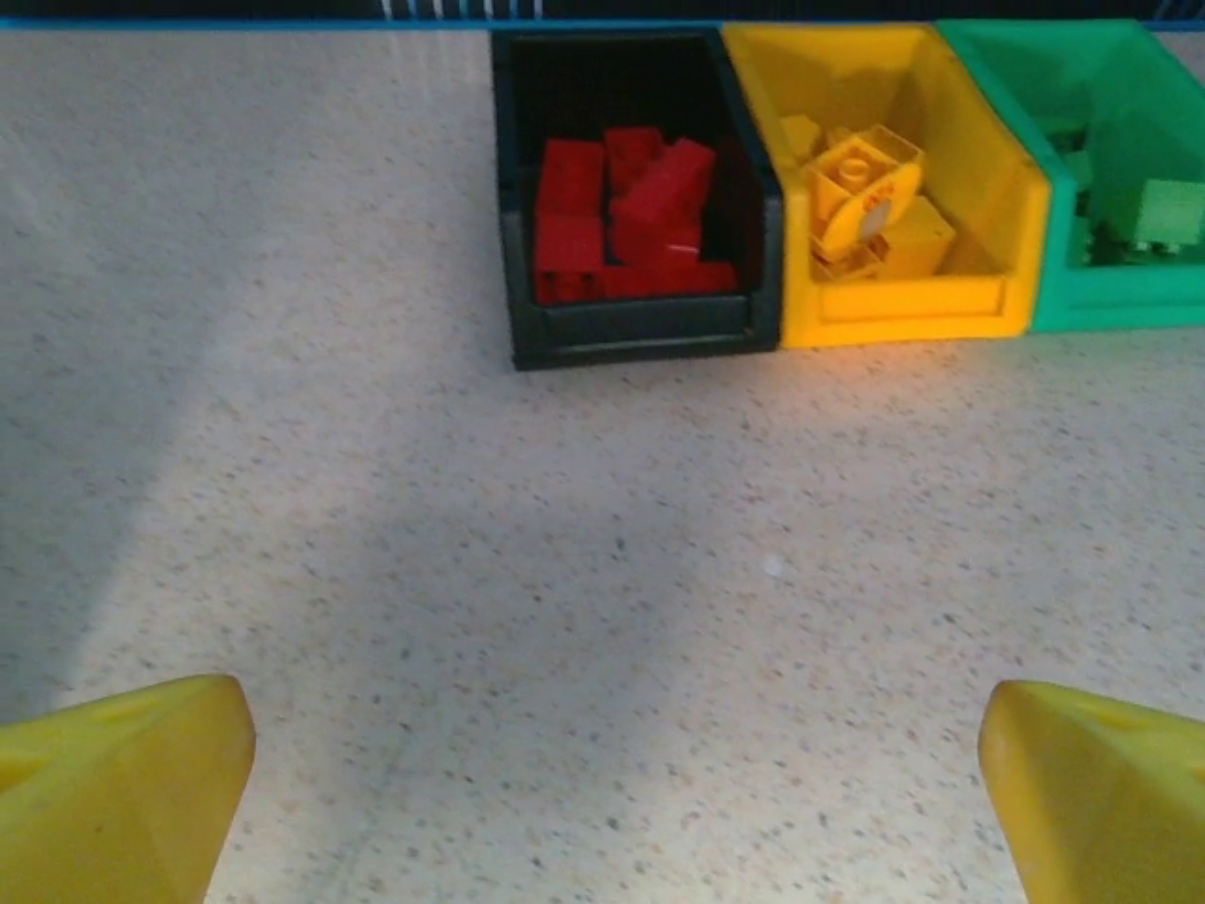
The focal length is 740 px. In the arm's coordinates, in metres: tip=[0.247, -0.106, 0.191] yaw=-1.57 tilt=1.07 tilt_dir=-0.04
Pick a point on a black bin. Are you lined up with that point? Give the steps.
Black bin: at (641, 324)
Going straight down, the gripper lands at: (569, 855)
Error right in the picture ≈ 0.021 m
Error up in the picture ≈ 0.202 m
Picture right, in the arm's axes = (cos(yaw), sin(yaw)) = (cos(-1.57), sin(-1.57)) = (0.001, -1.000)
Picture up, in the arm's axes = (-sin(yaw), cos(yaw)) = (1.000, 0.001)
Move = error right · picture right + error up · picture up = 0.021 · (0.001, -1.000) + 0.202 · (1.000, 0.001) = (0.202, -0.021) m
Target = tip + move = (0.247, -0.106) + (0.202, -0.021) = (0.449, -0.127) m
Length of the move = √(0.202² + (-0.021)²) = 0.203 m
Lined up (within 0.02 m)? 0.203 ≥ 0.02, so no
